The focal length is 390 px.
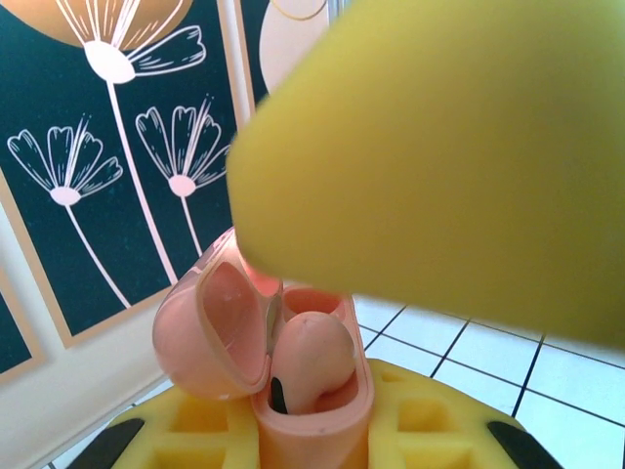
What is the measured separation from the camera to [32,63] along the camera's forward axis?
386 millimetres

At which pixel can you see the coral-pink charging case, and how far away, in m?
(312, 430), 0.060 m

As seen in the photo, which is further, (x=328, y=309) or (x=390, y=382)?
(x=328, y=309)

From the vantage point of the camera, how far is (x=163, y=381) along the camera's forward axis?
0.544 meters

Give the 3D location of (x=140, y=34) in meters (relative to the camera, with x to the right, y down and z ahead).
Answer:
(-0.205, -0.243, 0.460)

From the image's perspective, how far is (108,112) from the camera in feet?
1.474

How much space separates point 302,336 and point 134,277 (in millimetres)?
501

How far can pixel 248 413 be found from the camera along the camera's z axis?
2.52 inches

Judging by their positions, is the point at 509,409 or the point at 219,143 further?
the point at 219,143

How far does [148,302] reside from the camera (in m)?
0.534

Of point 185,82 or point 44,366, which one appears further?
point 185,82

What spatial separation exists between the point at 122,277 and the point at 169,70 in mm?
274

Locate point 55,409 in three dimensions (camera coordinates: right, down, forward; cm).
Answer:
(-30.9, 20.9, 46.2)

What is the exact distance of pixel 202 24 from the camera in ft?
1.704

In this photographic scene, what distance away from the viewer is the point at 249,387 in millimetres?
63

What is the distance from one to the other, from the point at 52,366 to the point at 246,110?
17.12 inches

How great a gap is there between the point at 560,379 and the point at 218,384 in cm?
55.0

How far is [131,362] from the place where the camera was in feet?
1.731
